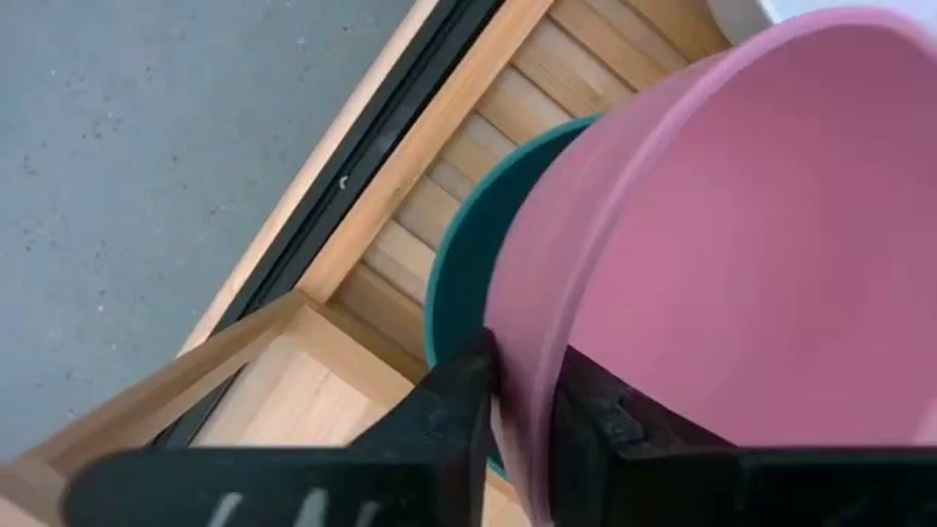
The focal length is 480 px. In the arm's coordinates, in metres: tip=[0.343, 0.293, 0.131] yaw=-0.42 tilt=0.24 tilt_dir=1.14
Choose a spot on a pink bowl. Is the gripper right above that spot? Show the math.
Pink bowl: at (718, 255)
Where the gripper would land: (516, 350)
Gap right in the image ~ 0.070 m
Gap up in the image ~ 0.018 m
Image right, in the arm's axes = (cos(yaw), sin(yaw)) = (cos(-0.42), sin(-0.42)) = (0.913, -0.408)
Image up, in the arm's axes = (-sin(yaw), cos(yaw)) = (0.408, 0.913)
Move = gap right * image right + gap up * image up = 0.070 * (0.913, -0.408) + 0.018 * (0.408, 0.913) = (0.071, -0.012) m
New position = tip + move = (0.343, 0.293) + (0.071, -0.012) = (0.414, 0.281) m
Distance to move = sqrt(0.071**2 + (-0.012)**2) = 0.072 m
Lined up (within 0.02 m)? 0.072 >= 0.02, so no
